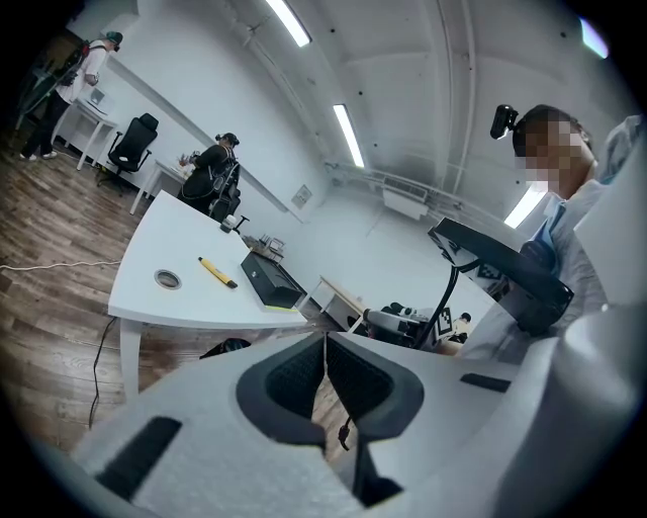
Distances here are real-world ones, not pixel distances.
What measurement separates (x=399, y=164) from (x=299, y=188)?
2446mm

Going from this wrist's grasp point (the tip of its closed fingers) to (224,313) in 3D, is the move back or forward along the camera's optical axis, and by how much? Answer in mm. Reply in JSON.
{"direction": "forward", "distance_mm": 204}

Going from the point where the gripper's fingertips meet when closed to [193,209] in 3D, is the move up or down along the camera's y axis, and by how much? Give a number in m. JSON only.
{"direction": "up", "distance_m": 0.352}

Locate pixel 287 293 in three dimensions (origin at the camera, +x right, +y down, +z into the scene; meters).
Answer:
(-0.124, 0.125, 0.508)

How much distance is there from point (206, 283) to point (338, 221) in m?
3.850

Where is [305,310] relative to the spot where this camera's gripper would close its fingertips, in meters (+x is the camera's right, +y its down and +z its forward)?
(-0.365, 0.996, 2.835)

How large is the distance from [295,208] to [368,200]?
1967mm

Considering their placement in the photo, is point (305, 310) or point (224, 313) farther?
point (305, 310)

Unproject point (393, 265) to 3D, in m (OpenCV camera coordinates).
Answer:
(1.496, 0.170, 3.090)

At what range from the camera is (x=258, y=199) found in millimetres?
3227

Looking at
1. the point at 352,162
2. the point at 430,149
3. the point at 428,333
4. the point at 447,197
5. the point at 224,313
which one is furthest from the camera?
the point at 352,162

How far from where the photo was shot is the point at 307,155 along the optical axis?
3372 mm

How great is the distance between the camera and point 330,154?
3373mm

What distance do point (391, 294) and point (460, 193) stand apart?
93.45 inches

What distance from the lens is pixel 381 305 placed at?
2934mm

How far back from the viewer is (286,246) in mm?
4355

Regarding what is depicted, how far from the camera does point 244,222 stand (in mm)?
3249

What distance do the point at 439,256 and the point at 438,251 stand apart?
11.4 centimetres

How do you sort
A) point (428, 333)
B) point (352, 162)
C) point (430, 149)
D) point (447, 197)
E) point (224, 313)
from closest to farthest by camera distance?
point (428, 333) → point (224, 313) → point (430, 149) → point (447, 197) → point (352, 162)

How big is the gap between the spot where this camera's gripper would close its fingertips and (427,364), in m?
0.068

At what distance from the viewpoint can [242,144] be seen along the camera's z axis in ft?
7.613

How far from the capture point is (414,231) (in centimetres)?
311.6

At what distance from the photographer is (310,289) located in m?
3.648

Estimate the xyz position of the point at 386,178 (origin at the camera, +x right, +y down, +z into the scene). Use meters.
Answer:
(1.293, -1.627, 2.804)

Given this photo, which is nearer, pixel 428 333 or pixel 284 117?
pixel 428 333

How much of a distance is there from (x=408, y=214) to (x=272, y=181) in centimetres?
314.2
